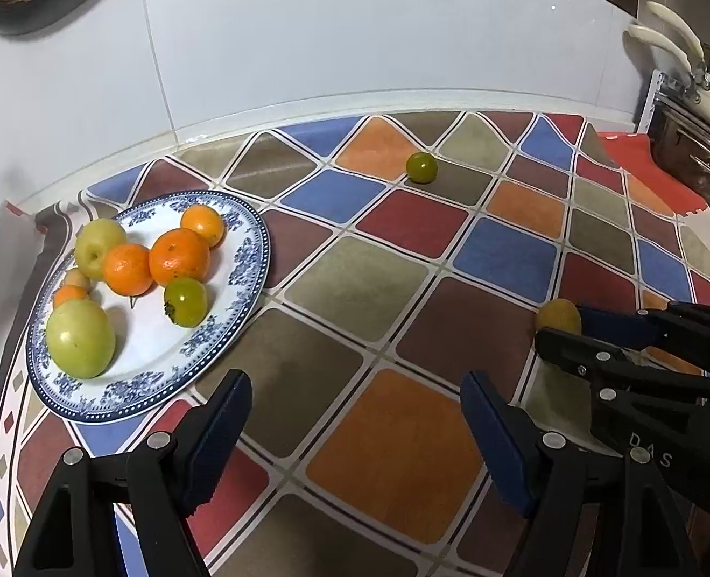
Estimate the camera's range to pixel (387, 280). [centimeters]
20.3 cm
I want to know how far pixel (599, 139) is from the camera. [centimeters]
33.7 cm
How do pixel (474, 457) and pixel (504, 186) compare, which is closer to the camera?
pixel (474, 457)
For this image, determine the depth of pixel (370, 46). [centimeters]
26.4 cm
Distance of pixel (197, 262) from the lens? [centimeters]
18.9 cm
